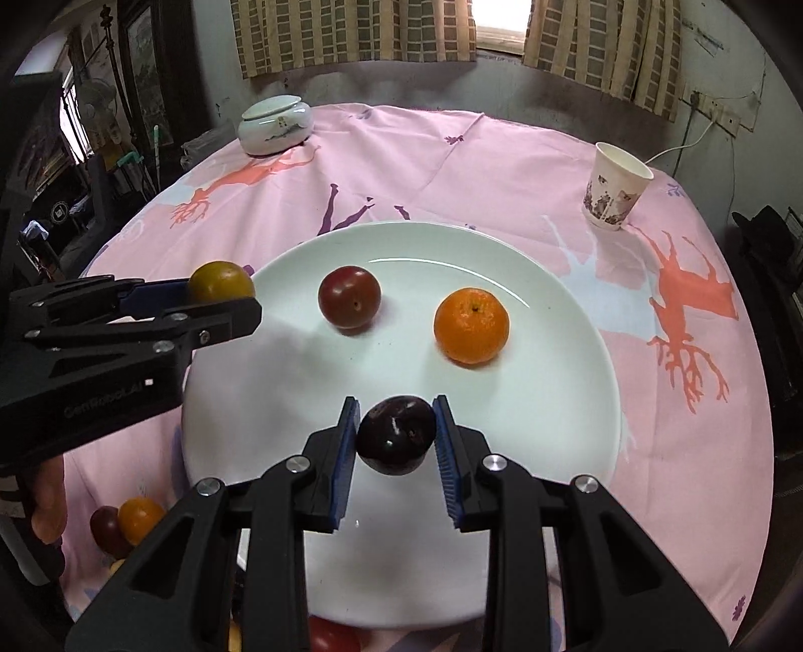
Prompt: If I nudge the white lidded ceramic jar at (x=275, y=123) closer to the dark purple plum at (x=397, y=434), which way does it travel in the photo, left or right?
Response: right

Prompt: Which would be harder to squeeze onto a nearly full shelf, the white lidded ceramic jar at (x=275, y=123) or the red plum at (x=349, y=296)?
Response: the white lidded ceramic jar

Prompt: Compared with the spot now at the image centre, does the white lidded ceramic jar at (x=275, y=123) slip out of the picture earlier or later when the camera turns right?
Response: earlier

Prompt: If an ultrasonic sensor beside the lens pinged both, which echo would return first: the dark purple plum at (x=397, y=434) or the white lidded ceramic jar at (x=275, y=123)?
Response: the dark purple plum

Prompt: If a laser pointer's dot moved from the yellow-green fruit at (x=221, y=281) to the paper cup at (x=616, y=186) on a screen displaying this picture, would it travel left or right?
Response: right

Prompt: Would the paper cup at (x=616, y=186) have a bigger row number than the orange tangerine at (x=471, y=325) in an image array where row 0 is the top?
Response: no

